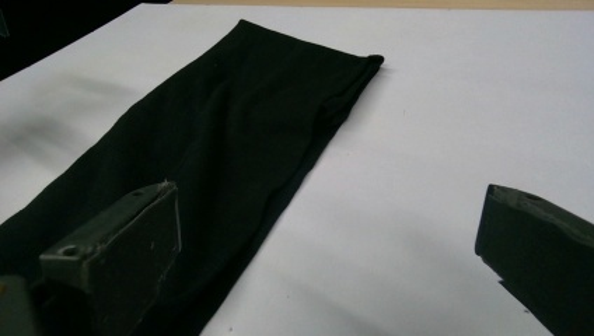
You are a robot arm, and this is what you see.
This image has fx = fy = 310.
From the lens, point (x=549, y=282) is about 0.069 m away.
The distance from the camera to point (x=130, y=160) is 0.246 m.
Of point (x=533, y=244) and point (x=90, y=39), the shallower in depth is point (x=533, y=244).
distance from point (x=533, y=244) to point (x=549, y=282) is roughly 0.009 m
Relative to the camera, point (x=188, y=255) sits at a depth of 0.186 m.
